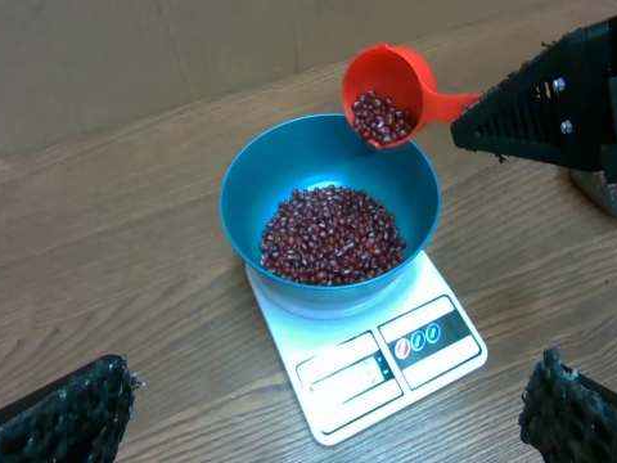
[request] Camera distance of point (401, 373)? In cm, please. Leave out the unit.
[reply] 32.0
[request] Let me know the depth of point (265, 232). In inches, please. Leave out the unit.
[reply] 14.5
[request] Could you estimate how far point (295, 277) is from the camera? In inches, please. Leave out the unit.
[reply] 13.1
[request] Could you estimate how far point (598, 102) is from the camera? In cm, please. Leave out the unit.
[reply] 18.1
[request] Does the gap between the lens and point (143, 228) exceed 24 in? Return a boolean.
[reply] false
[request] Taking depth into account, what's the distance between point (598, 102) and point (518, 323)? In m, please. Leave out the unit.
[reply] 0.224
